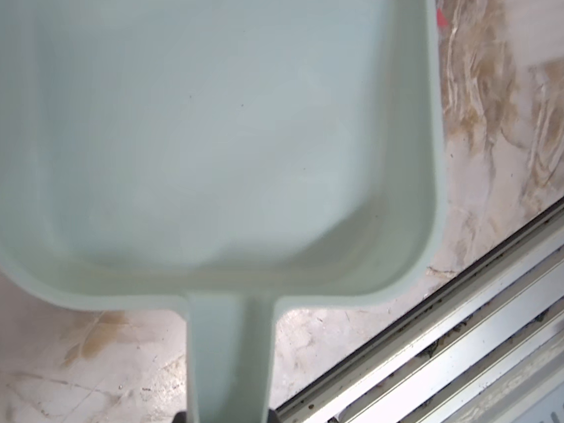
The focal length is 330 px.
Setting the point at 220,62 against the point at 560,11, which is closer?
the point at 220,62

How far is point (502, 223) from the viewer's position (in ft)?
0.842

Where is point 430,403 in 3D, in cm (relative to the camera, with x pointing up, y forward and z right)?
(-12.4, 24.1, 9.9)

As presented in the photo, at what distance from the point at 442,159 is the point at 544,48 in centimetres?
22.2

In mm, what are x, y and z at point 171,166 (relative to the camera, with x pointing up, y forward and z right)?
(13, 101, -35)

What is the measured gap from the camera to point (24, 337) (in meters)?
0.164

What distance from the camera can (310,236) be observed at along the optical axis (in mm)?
110

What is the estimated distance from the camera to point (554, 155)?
0.268 meters

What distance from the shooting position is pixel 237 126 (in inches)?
4.27

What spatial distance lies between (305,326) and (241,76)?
153 mm

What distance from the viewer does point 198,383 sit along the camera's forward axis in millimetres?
73

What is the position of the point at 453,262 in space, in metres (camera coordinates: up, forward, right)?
(-0.033, 0.246, 0.111)

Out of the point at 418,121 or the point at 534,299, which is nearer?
the point at 418,121

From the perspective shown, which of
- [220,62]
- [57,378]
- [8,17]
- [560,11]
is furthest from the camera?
[560,11]

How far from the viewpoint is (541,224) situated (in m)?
0.267

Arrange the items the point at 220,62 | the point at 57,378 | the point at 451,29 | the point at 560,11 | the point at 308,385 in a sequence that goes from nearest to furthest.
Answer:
the point at 220,62, the point at 57,378, the point at 308,385, the point at 451,29, the point at 560,11

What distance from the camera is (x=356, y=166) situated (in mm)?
116

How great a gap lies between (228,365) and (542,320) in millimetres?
273

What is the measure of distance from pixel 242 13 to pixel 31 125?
7.2 cm

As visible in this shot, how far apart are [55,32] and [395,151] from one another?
4.24 inches

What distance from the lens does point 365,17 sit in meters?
0.124

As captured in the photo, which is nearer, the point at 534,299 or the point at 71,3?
the point at 71,3

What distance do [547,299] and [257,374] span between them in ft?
0.874
